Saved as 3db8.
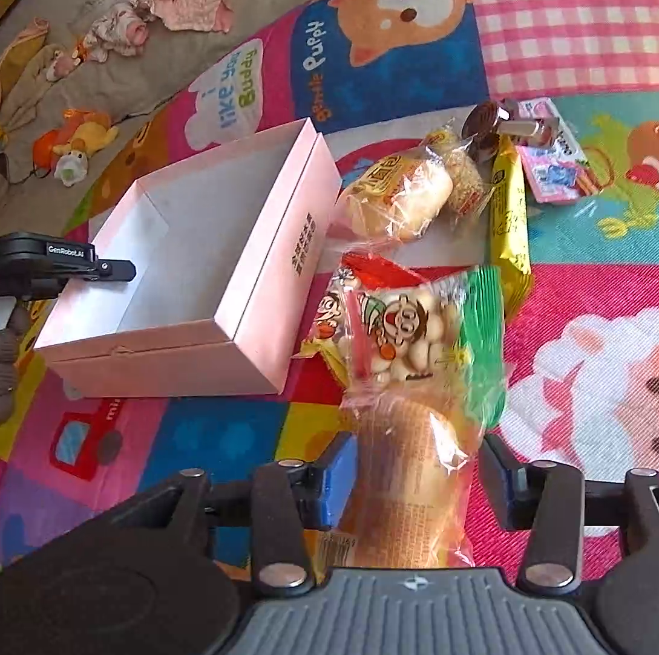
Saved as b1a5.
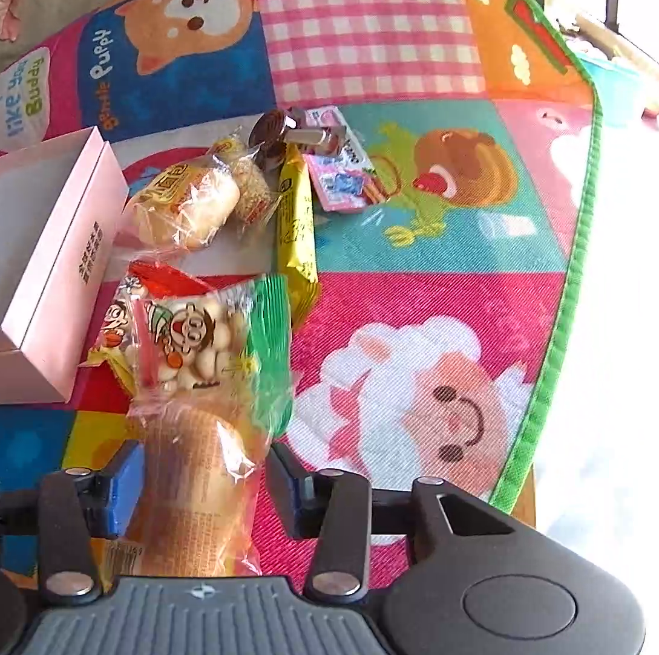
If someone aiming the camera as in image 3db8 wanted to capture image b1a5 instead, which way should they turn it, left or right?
right
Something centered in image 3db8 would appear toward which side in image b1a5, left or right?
left
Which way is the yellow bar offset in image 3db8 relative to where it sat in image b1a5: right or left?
right
